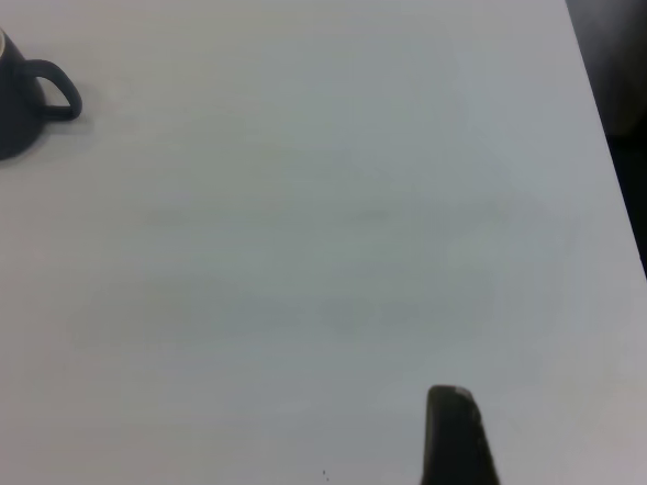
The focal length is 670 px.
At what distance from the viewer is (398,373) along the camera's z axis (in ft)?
1.57

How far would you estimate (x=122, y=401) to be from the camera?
1.535 feet

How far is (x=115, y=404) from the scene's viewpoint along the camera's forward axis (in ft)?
1.53

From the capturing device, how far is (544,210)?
0.55 metres

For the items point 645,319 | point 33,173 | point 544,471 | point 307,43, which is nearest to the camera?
point 544,471

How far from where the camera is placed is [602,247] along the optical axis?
53.3cm

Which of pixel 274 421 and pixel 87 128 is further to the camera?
pixel 87 128

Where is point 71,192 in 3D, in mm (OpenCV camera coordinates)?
(-206, -41, 553)

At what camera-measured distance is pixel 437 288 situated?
514 mm

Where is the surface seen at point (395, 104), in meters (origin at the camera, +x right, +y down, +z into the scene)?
(0.065, -0.124, 0.604)

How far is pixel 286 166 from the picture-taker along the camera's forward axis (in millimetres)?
569

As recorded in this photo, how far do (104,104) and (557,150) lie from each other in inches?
15.68

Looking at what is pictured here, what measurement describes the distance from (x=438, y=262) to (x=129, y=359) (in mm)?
244

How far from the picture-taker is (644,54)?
1.17 m

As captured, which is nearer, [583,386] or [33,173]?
[583,386]

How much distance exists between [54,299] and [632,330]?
43.1cm

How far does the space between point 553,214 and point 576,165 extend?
0.06m

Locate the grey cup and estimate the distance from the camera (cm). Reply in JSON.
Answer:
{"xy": [3, 92], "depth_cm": 50.8}
